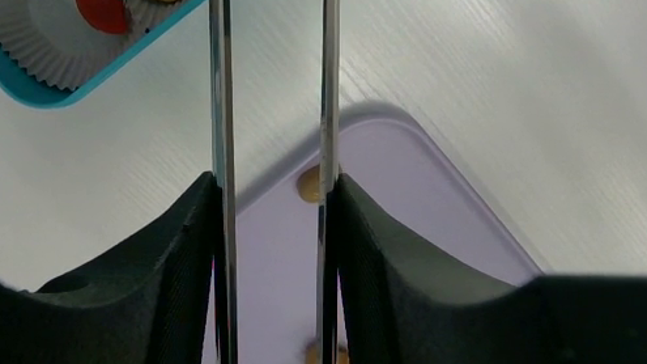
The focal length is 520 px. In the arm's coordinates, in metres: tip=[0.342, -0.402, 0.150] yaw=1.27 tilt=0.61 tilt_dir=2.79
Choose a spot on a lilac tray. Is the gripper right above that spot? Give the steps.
Lilac tray: pixel (387, 152)
Going straight down, the gripper lands at: (269, 92)
Error right in the image ~ 0.065 m
Error up in the image ~ -0.035 m
Image right, in the arm's axes = (cos(yaw), sin(yaw)) = (cos(1.27), sin(1.27)) = (0.296, 0.955)
Image up, in the arm's axes = (-sin(yaw), cos(yaw)) = (-0.955, 0.296)
Move = error right * image right + error up * image up = 0.065 * (0.296, 0.955) + (-0.035) * (-0.955, 0.296) = (0.053, 0.052) m
Target = tip + move = (0.342, -0.402) + (0.053, 0.052) = (0.395, -0.350) m
Distance to move = sqrt(0.053**2 + 0.052**2) = 0.074 m
Lined up (within 0.02 m)? 0.074 >= 0.02, so no
